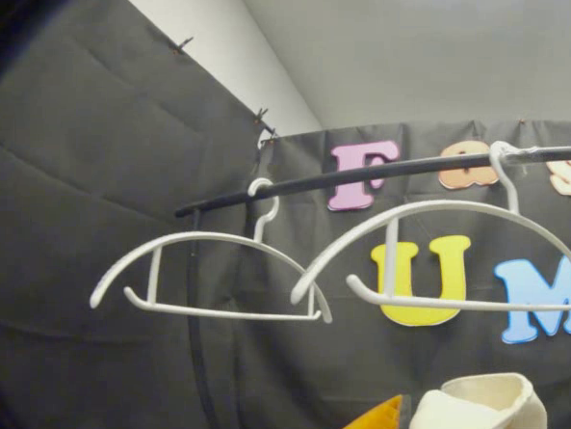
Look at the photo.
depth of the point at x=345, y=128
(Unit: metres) 1.411 m
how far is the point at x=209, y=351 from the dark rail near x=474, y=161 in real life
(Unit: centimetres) 97.7 cm
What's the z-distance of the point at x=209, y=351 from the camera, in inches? 36.3 in
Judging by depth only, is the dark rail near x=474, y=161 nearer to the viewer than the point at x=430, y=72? yes
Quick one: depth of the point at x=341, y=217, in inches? 44.4 in
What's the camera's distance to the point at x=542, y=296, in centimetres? 63.6 cm
